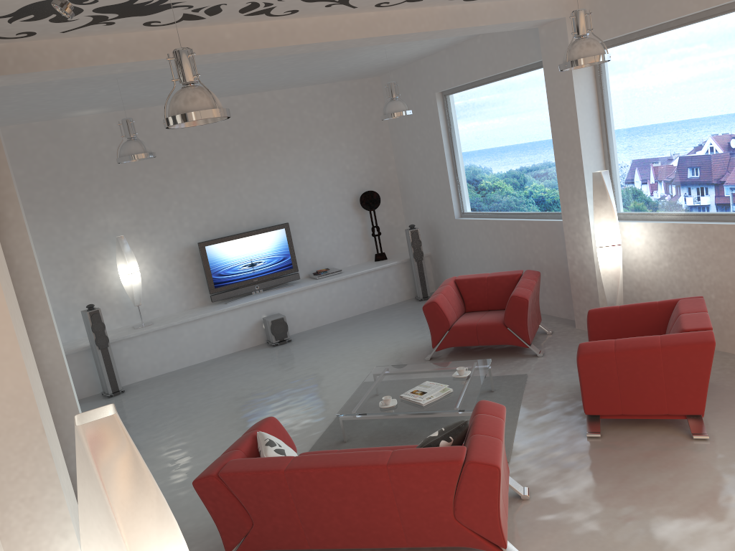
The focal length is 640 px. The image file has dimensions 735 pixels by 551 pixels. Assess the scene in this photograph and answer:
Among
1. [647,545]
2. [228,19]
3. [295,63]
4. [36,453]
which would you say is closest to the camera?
[36,453]

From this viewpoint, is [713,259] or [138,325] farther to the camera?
[138,325]

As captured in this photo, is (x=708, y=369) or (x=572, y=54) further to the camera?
(x=572, y=54)

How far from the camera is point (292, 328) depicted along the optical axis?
926 centimetres

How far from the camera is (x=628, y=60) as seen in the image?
6.15m

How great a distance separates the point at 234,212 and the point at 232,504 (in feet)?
20.2

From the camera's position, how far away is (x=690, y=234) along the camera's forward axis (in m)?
5.86

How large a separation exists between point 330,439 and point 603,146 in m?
4.08

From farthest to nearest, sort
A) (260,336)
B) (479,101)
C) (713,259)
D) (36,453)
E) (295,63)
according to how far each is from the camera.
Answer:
1. (260,336)
2. (479,101)
3. (295,63)
4. (713,259)
5. (36,453)

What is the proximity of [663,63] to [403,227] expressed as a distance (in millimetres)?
5342

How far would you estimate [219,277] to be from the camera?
9069 mm

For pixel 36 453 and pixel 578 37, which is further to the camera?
pixel 578 37

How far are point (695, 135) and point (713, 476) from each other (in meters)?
3.14

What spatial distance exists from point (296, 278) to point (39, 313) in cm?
527

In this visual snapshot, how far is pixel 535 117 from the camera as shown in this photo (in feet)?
24.5

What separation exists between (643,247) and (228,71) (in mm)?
4752

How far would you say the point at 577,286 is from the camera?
706cm

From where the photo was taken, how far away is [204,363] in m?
8.64

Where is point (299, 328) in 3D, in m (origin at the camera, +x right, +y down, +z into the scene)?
(-0.99, 0.78, 9.31)

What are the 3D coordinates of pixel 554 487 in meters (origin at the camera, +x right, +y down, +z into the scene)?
(1.24, 1.40, 4.21)

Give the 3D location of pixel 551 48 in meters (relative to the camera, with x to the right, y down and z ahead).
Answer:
(1.89, -2.33, 6.54)

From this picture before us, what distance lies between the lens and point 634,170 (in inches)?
252

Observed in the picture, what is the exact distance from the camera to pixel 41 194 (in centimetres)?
820
